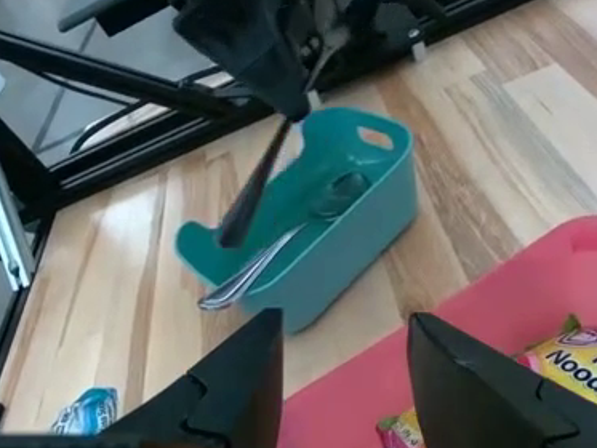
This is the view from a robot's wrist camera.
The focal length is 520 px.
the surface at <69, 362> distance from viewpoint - 39.3 cm.
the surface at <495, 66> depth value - 43.5 cm.
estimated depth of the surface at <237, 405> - 6.5 cm.
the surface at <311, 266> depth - 28.8 cm.
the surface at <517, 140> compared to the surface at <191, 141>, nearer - The surface at <517, 140>.
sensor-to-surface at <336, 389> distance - 22.0 cm.
